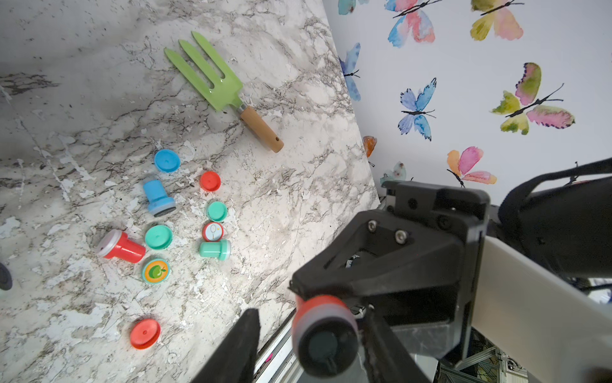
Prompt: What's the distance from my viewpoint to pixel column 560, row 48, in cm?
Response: 39.9 centimeters

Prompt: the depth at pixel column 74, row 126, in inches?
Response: 8.3 inches

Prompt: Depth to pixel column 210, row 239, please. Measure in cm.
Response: 28.5 centimeters

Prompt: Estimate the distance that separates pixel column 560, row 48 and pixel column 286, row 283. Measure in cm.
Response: 64.9 centimeters

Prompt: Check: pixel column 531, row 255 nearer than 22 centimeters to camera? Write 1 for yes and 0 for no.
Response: 1

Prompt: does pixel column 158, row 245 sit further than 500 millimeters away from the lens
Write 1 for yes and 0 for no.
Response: 0

